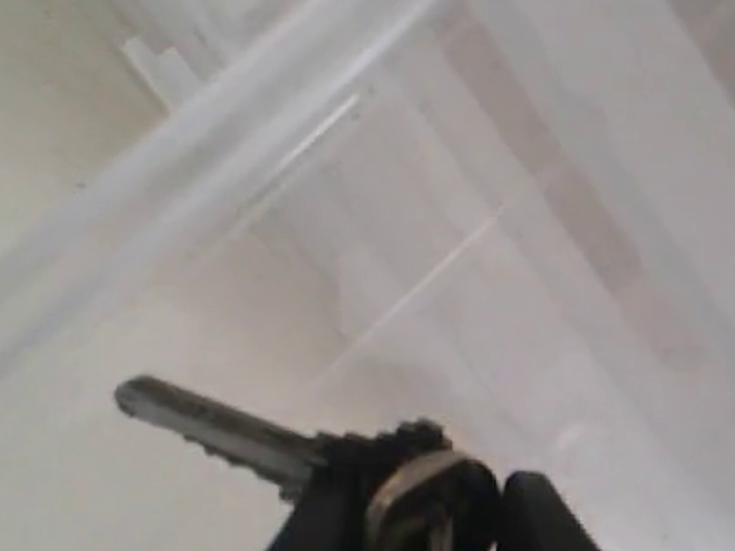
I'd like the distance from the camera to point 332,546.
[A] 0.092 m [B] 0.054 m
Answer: [A] 0.092 m
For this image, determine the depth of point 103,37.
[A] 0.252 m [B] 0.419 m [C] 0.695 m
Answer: [A] 0.252 m
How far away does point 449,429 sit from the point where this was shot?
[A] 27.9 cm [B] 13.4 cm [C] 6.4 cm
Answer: [A] 27.9 cm
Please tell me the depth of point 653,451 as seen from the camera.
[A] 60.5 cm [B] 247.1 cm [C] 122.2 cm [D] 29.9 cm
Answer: [D] 29.9 cm
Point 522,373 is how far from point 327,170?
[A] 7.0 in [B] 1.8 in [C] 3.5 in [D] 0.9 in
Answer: [C] 3.5 in
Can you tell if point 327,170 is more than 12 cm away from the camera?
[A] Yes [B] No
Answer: [A] Yes
